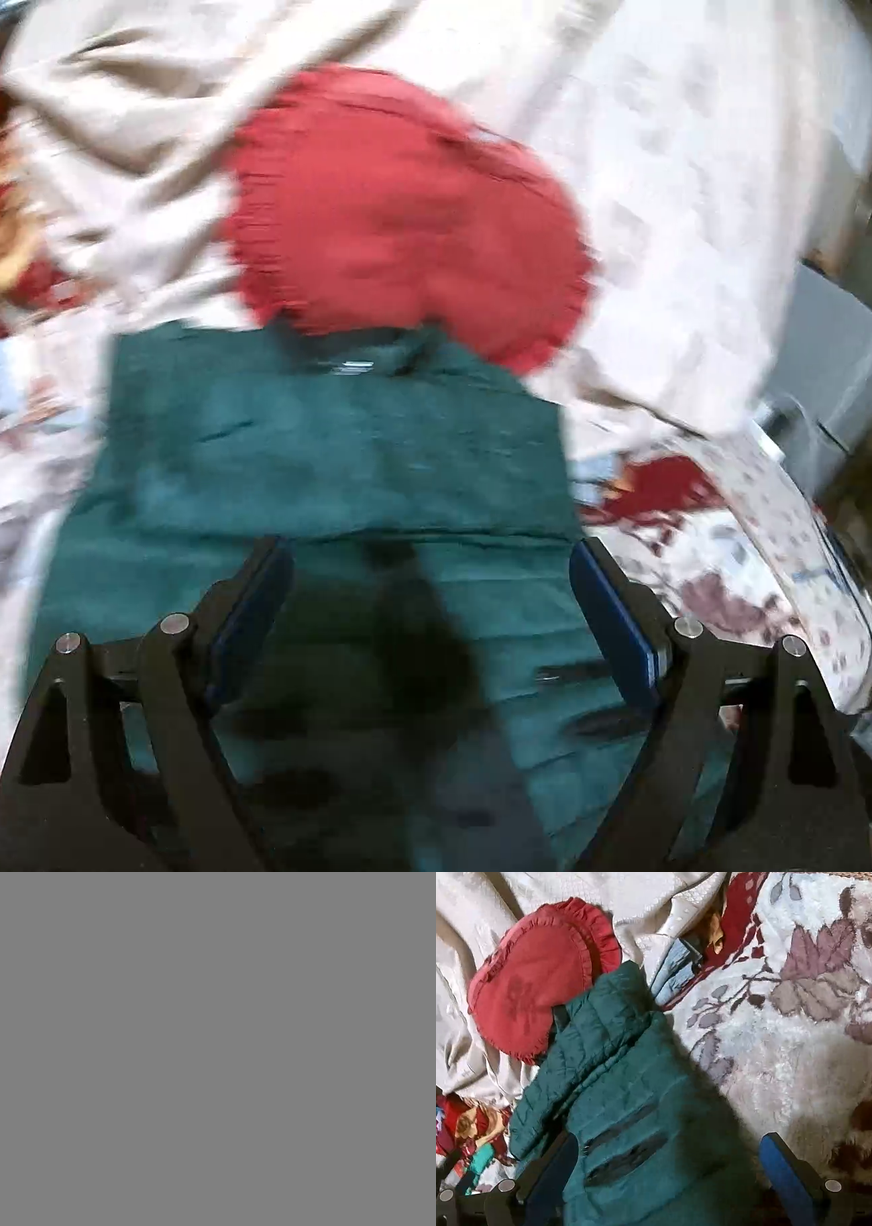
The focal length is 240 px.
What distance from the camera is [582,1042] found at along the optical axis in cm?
38.6

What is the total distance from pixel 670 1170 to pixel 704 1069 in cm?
10.8

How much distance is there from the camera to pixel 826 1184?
58 millimetres

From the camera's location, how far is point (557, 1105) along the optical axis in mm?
364

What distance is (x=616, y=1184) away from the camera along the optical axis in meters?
0.19

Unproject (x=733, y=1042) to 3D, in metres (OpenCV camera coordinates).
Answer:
(0.077, -0.007, 0.227)

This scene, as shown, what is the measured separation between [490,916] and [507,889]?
90 millimetres

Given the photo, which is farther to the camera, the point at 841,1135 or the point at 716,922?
the point at 716,922

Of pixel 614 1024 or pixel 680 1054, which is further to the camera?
pixel 614 1024

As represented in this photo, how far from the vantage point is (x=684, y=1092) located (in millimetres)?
200

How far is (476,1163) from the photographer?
657 mm

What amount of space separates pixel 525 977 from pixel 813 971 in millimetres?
524

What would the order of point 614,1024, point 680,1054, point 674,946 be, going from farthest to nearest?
point 674,946
point 614,1024
point 680,1054

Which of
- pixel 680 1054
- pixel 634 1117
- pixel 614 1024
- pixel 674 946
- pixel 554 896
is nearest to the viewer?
pixel 634 1117

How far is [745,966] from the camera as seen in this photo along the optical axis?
0.31 meters

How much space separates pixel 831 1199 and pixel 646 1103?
19.2 centimetres

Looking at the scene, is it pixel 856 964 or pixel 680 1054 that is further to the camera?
pixel 680 1054

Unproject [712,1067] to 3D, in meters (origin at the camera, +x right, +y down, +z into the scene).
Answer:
(0.056, 0.018, 0.225)

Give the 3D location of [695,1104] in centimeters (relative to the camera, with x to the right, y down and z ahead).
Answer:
(3.3, 4.4, 18.5)

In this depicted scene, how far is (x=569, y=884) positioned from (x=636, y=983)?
35.6 cm

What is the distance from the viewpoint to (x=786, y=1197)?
70 mm

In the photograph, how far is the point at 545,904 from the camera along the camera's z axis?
0.44 m

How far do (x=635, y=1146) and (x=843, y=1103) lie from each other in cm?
17.5
